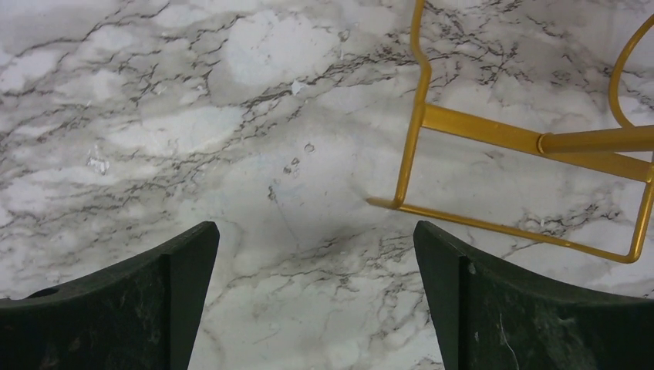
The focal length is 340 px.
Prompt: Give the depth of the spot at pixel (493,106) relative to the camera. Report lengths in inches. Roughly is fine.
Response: 9 in, roughly.

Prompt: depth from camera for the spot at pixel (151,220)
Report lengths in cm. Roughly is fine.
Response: 20 cm, roughly.

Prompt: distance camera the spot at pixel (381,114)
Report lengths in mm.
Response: Somewhere near 210 mm.

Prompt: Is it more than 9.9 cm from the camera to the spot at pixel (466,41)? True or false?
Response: True.

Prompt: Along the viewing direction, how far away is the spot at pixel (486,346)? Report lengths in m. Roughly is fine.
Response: About 0.08 m.

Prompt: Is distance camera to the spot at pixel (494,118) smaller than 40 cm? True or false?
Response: True.

